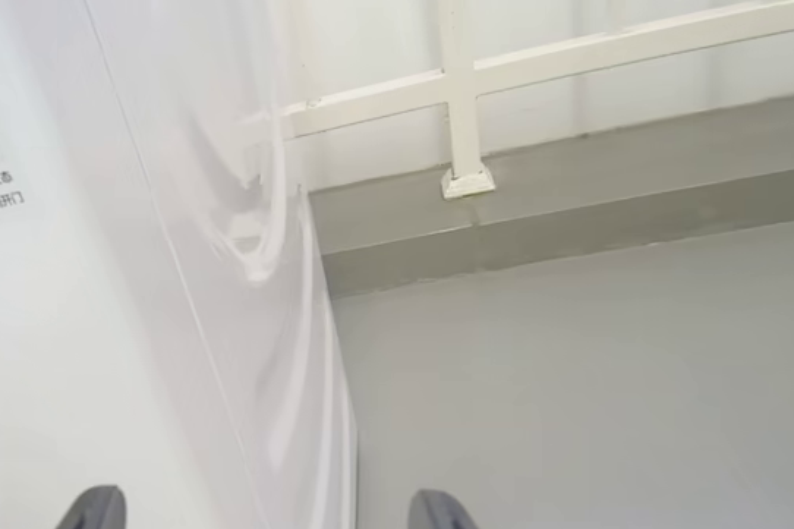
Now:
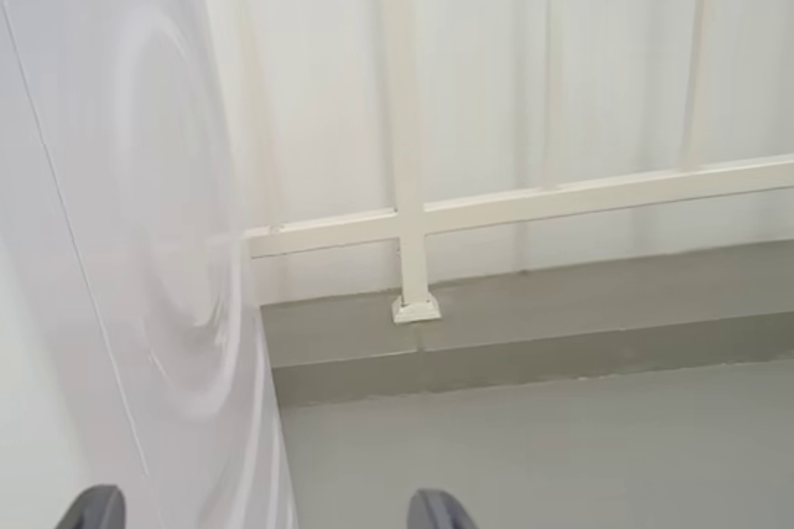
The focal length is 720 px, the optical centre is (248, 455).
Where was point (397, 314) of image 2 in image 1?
[448, 188]
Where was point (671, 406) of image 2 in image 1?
[754, 267]
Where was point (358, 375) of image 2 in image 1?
[408, 259]
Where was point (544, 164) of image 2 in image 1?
[607, 6]
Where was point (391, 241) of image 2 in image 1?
[440, 106]
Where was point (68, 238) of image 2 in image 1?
[94, 43]
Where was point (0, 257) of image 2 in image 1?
[18, 51]
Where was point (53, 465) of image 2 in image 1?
[98, 319]
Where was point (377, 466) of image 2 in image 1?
[433, 352]
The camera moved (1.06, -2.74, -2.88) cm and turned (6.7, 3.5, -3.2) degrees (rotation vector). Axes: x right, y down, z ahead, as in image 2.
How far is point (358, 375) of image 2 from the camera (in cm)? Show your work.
Match in image 1: (408, 259)
Lens distortion: small
Without the rotation = (408, 259) rotated by (-6.7, -3.5, 3.2) degrees = (367, 356)
Parallax in y = 356 − 375 = -19 px
Pixels from centre = 356 − 455 = -99 px
Depth = (focal length × move down − pixels from centre × move ahead) / parallax = (720 × (-2.74) − (-99) × (-2.88)) / (-19) = (-1972.8 − 285.12) / (-19) = -2257.92 / (-19) = 118.8 cm
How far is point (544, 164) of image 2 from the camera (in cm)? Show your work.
Match in image 1: (607, 6)
Lens distortion: too large to triangulate
Estimated depth ≈ 110.1 cm
